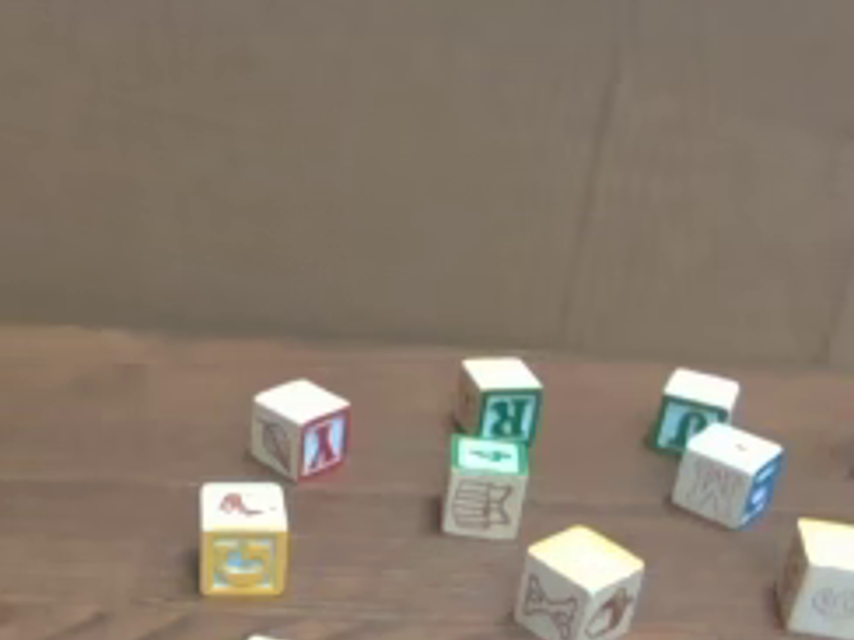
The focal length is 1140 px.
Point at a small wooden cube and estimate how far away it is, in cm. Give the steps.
Pixel: (586, 575)
Edges: (527, 562), (633, 624)
Apparent span = sqrt((633 - 527)^2 + (624 - 562)^2) = 123 px
True span: about 4.4 cm
Depth = focal length * true span / apparent span = 1140 * 4.4 / 123 = 40.8 cm
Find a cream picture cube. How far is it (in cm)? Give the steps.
Pixel: (841, 571)
Edges: (827, 634), (849, 524)
Apparent span = sqrt((849 - 827)^2 + (634 - 524)^2) = 112 px
True span: about 4.0 cm
Depth = focal length * true span / apparent span = 1140 * 4.0 / 112 = 40.7 cm
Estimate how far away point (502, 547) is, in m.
0.451
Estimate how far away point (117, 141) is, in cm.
58.1
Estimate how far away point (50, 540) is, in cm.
44.0
